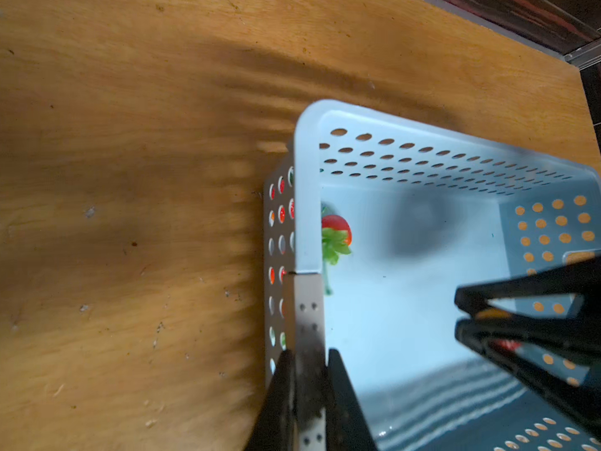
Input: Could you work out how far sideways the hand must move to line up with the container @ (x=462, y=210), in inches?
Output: 6.3 in right
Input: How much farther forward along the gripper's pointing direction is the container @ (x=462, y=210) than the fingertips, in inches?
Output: about 7.0 in
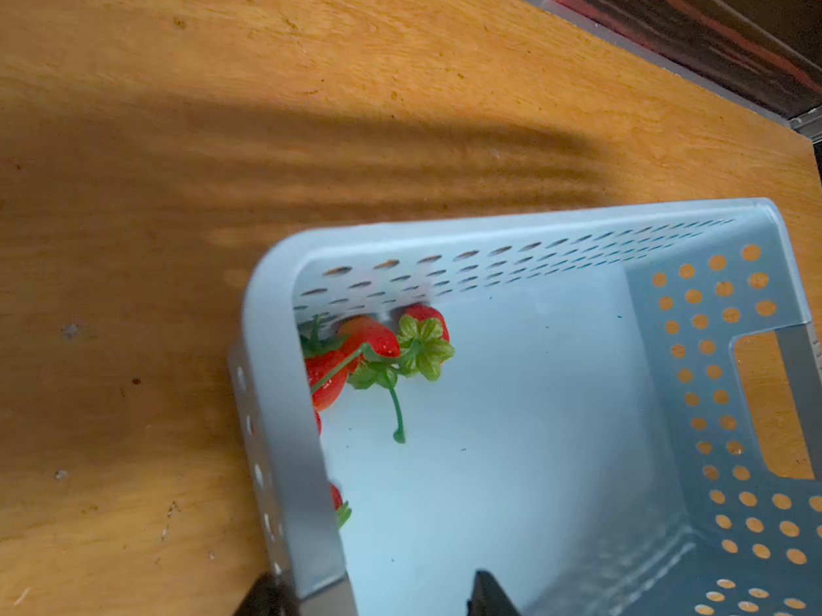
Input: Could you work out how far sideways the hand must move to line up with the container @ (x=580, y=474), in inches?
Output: 5.0 in right
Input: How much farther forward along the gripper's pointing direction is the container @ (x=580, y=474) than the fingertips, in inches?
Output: about 5.1 in
